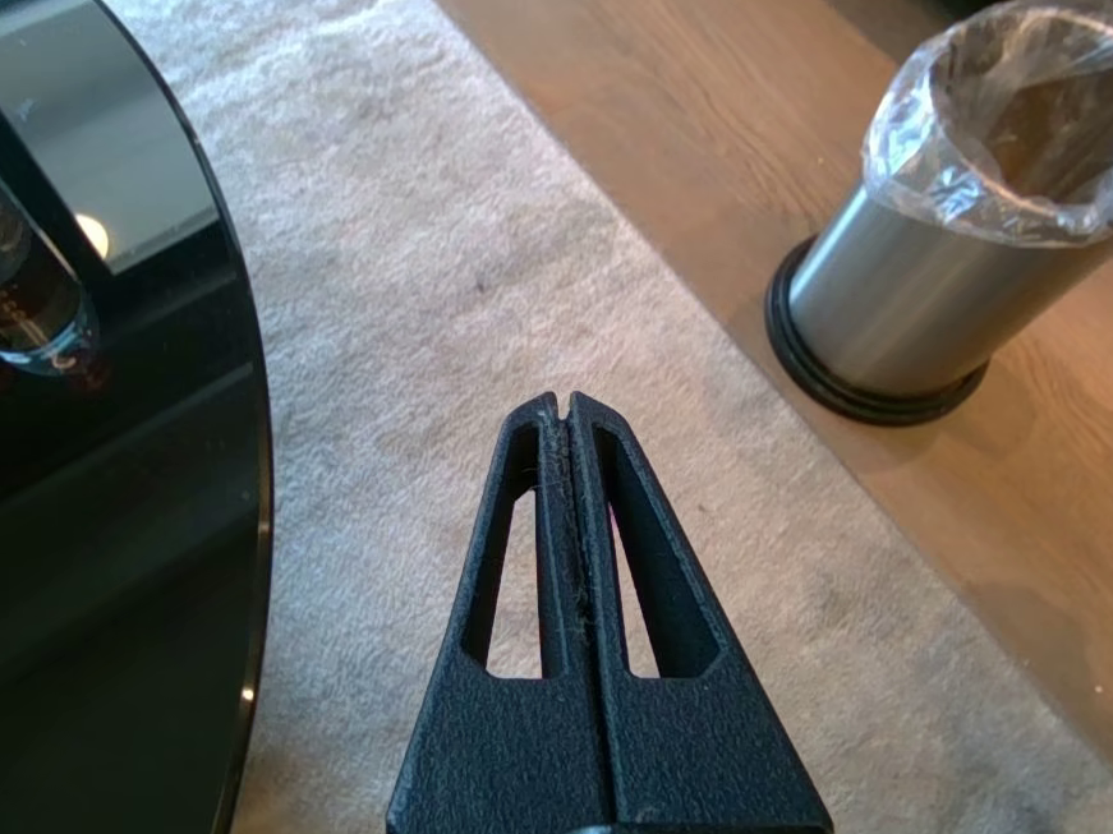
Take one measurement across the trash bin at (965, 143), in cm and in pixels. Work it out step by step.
Actual size ~ 21.6 cm
Edges: (912, 55), (1059, 295)
Size in the image = sqrt((1059 - 912)**2 + (295 - 55)**2) = 281 px
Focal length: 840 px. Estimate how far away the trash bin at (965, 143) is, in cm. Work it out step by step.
Distance = focal length * actual size / size in the image = 840 * 21.6 / 281 = 64.6 cm
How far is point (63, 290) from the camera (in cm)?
36.2
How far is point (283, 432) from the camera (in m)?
0.81
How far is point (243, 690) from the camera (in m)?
0.30
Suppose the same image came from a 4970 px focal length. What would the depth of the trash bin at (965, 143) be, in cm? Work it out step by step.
Distance = focal length * actual size / size in the image = 4970 * 21.6 / 281 = 382.0 cm
